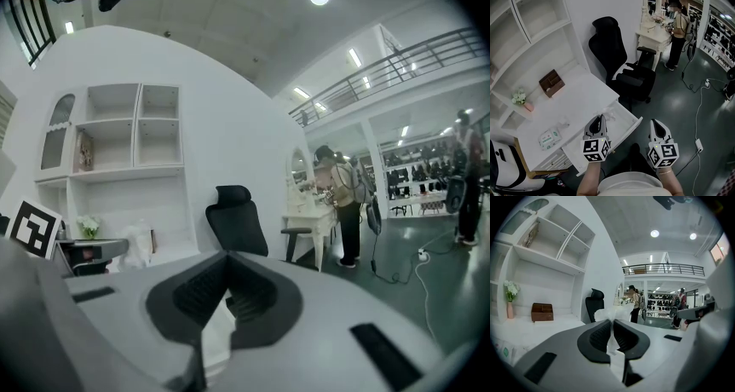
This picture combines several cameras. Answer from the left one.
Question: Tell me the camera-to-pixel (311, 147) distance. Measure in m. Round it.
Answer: 4.0

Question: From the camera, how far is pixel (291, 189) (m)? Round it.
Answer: 1.5

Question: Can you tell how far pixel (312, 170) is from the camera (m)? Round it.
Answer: 1.9

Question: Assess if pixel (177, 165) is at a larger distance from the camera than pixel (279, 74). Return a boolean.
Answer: false

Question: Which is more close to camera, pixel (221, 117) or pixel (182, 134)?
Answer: pixel (182, 134)

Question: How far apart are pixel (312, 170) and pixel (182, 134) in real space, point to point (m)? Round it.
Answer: 1.9

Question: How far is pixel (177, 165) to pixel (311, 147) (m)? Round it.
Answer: 4.5

